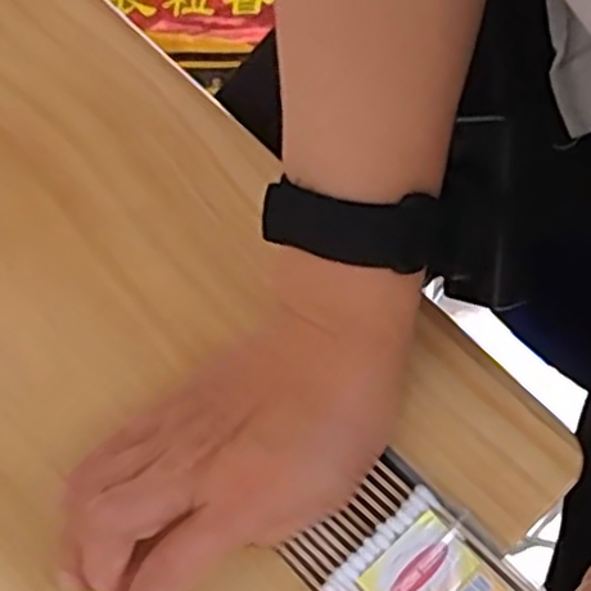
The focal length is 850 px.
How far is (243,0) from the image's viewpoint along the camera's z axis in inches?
43.58

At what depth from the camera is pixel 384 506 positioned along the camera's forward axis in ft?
1.049

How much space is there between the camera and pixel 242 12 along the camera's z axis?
1.104 metres

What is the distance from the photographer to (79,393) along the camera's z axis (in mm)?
364

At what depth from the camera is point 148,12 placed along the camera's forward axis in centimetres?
114.2

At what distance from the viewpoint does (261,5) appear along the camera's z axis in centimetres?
110.6

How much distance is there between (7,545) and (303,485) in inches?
4.94

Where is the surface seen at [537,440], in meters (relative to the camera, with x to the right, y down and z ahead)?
(0.100, 0.060, 0.335)

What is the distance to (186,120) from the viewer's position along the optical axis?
1.422 ft

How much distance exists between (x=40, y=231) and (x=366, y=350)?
0.595ft

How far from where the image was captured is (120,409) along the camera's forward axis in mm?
351

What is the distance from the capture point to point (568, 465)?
1.081ft

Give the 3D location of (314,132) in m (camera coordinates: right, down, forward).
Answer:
(0.007, -0.052, 0.282)

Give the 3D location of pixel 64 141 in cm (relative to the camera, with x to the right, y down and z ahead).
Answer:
(-10.9, -7.2, 43.6)
